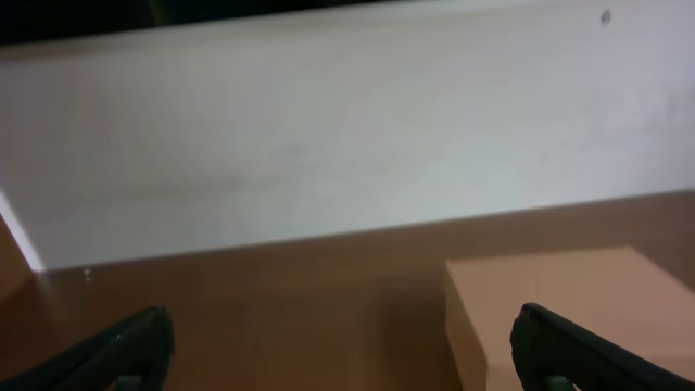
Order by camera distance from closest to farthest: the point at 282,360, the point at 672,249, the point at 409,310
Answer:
1. the point at 282,360
2. the point at 409,310
3. the point at 672,249

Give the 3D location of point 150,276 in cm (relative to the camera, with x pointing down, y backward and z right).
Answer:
(13.8, -60.5, -34.4)

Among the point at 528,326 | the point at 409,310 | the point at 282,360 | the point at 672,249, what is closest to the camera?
the point at 528,326

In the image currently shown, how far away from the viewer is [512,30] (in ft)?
1.82

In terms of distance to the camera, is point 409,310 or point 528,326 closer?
point 528,326

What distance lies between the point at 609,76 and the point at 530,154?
0.18 meters

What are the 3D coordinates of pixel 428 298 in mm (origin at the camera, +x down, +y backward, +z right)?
(139, -482, 108)

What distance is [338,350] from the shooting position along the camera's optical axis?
41.5 cm

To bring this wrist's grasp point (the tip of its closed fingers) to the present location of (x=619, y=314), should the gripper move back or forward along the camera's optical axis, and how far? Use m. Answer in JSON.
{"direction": "forward", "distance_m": 0.193}

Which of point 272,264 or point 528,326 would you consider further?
point 272,264

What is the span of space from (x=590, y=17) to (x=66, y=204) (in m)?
0.94

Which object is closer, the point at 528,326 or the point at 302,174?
the point at 528,326

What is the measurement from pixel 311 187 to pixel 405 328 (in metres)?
0.30

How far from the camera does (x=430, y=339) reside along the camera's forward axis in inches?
16.30

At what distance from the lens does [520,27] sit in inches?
21.83

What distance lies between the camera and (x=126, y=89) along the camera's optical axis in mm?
556

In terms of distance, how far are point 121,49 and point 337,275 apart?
18.91 inches

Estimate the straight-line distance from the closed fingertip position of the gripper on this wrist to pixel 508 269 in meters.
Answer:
0.31

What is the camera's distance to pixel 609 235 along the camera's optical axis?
0.57 metres

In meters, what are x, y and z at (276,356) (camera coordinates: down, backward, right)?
(0.190, -0.415, -0.087)

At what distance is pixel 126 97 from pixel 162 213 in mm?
206

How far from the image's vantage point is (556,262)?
0.36 metres

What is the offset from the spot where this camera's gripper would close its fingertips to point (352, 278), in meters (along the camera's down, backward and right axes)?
(0.092, -0.444, 0.005)

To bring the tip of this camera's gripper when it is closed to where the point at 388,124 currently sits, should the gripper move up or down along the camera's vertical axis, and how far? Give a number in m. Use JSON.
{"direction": "up", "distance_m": 0.156}

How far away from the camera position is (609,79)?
595 mm

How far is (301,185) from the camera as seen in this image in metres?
0.63

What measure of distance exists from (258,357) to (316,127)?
36.0 centimetres
